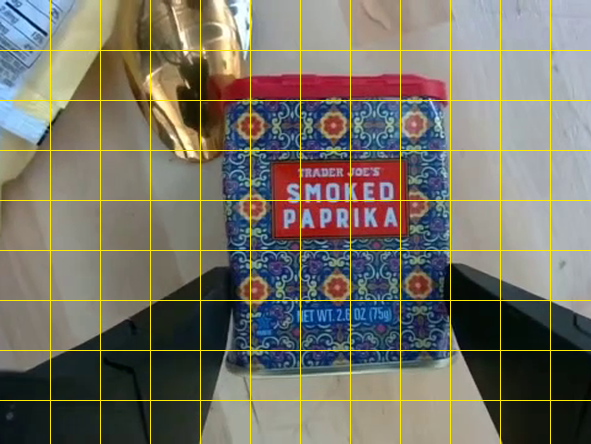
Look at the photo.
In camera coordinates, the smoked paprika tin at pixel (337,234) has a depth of ten centimetres.
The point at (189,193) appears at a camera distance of fourteen centimetres.
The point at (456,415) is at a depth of fourteen centimetres.
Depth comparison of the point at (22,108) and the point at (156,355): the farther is the point at (22,108).
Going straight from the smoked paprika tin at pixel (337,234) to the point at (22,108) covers ten centimetres.
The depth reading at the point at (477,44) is fifteen centimetres.
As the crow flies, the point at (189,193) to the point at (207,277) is five centimetres.
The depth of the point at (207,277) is ten centimetres.
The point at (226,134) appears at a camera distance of ten centimetres.
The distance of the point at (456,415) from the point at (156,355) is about twelve centimetres.
